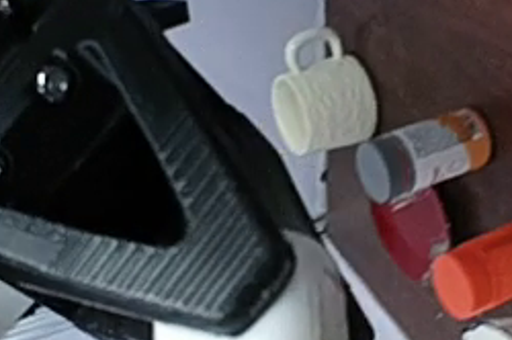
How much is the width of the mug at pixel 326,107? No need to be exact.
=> approx. 11 cm
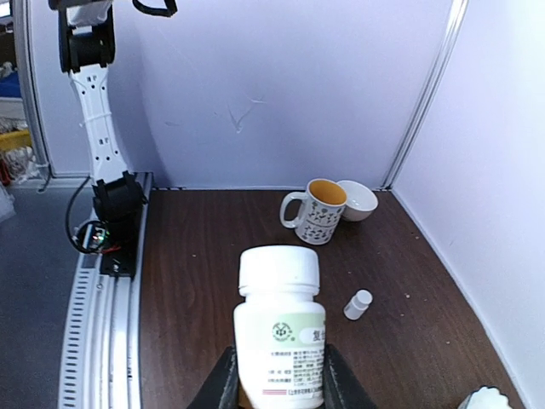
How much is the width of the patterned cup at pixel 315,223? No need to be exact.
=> approx. 12 cm
